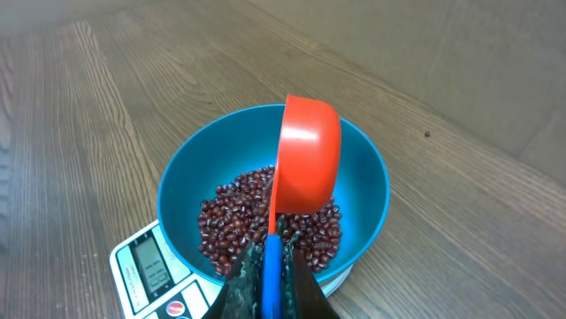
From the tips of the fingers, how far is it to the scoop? 1.8 inches
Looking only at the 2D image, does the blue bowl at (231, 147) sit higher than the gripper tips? yes
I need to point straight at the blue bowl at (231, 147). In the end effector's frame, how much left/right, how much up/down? left by 1.9 inches / down by 1.4 inches
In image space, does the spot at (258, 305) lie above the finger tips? no
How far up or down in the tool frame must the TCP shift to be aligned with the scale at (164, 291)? down by 5.3 inches
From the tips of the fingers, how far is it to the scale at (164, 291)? 7.7 inches
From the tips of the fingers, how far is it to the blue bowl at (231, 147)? 7.7 inches
